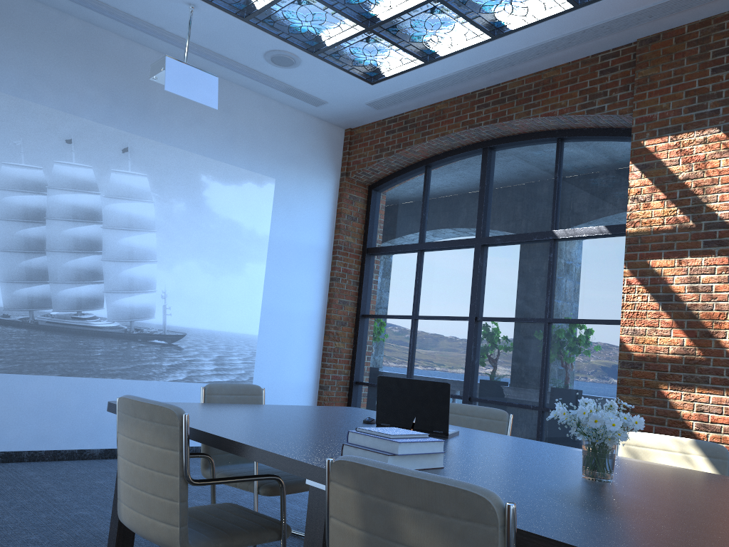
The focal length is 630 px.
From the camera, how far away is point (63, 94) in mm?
5680

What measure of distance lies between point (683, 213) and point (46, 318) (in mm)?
5345

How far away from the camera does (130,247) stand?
609 cm

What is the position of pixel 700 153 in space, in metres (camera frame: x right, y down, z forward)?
(2.52, -1.09, 4.72)

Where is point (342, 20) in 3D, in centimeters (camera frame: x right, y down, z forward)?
(-19, -238, 539)

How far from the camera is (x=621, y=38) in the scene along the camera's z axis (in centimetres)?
524

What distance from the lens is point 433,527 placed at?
1417mm

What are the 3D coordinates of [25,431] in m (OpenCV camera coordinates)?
(-2.94, 1.15, 5.46)

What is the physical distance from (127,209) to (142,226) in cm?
22

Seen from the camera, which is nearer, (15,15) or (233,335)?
(15,15)

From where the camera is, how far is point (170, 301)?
6.37 metres

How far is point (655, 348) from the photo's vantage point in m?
4.78

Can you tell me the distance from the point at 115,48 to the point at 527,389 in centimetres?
511

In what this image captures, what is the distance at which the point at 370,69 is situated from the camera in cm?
626

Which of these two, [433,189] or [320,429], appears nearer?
[320,429]

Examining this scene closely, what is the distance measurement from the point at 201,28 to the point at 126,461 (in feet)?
14.6

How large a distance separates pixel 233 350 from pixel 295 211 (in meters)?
1.79

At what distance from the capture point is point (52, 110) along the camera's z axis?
562cm

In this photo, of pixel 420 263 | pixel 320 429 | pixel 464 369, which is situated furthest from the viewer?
pixel 420 263

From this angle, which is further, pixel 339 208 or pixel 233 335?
pixel 339 208

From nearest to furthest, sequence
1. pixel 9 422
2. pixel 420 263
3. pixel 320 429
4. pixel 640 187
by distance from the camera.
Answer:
pixel 320 429 < pixel 640 187 < pixel 9 422 < pixel 420 263

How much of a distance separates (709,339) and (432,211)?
352 centimetres

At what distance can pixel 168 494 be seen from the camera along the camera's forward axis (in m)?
2.44
